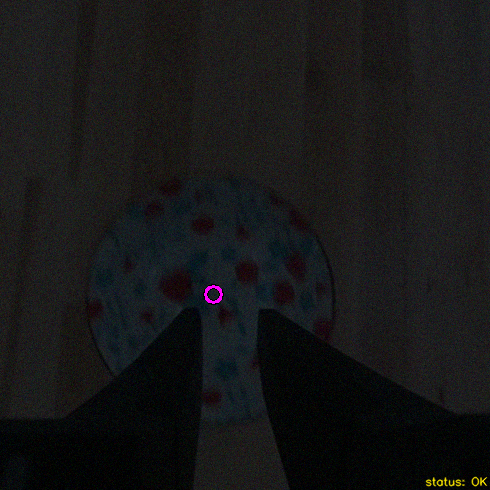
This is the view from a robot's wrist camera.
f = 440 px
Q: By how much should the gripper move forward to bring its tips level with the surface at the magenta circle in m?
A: 0.137
